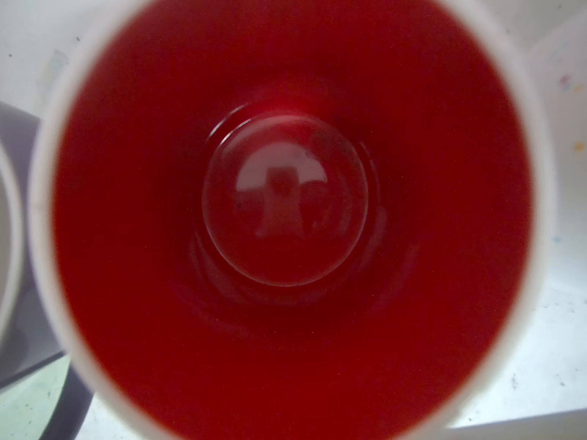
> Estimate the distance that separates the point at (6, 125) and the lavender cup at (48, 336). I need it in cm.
~5.2 centimetres.
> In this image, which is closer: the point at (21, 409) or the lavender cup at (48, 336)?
The lavender cup at (48, 336).
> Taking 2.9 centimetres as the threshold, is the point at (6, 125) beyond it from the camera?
Yes.
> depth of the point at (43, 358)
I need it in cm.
~7.1 centimetres.
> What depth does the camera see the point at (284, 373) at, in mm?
~68 millimetres.
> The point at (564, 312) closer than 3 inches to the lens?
No.
